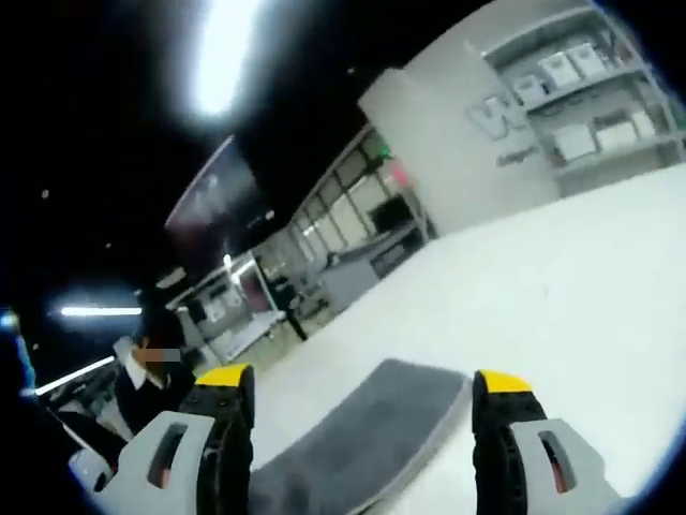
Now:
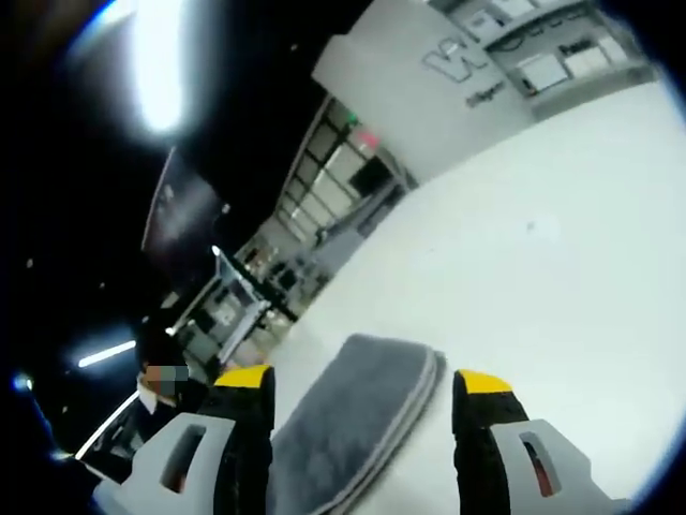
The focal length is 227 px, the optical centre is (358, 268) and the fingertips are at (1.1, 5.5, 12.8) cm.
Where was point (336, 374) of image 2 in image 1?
[372, 392]
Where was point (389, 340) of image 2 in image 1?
[426, 367]
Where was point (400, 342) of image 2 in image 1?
[437, 370]
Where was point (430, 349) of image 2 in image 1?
[466, 377]
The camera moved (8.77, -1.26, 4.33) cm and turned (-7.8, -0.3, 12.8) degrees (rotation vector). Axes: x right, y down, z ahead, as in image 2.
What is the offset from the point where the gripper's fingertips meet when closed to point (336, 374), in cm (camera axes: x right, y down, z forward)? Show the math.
Same point in image 1: (372, 392)
Lens distortion: too large to triangulate
Depth by eye ≈ 28.8 cm
Right of the camera ≈ -3.0 cm
Down from the camera ≈ 14.7 cm
From the fingertips = (right, down, depth) - fingertips = (-3.0, 14.7, 28.8) - (1.1, 5.5, 12.8) = (-4.1, 9.2, 16.0) cm
Between the fingers? no
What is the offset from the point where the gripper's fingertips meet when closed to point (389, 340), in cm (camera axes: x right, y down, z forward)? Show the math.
Same point in image 1: (426, 367)
Lens distortion: too large to triangulate
Depth by eye ≈ 26.8 cm
Right of the camera ≈ 3.9 cm
Down from the camera ≈ 8.9 cm
From the fingertips = (right, down, depth) - fingertips = (3.9, 8.9, 26.8) - (1.1, 5.5, 12.8) = (2.8, 3.4, 14.0) cm
Between the fingers? no
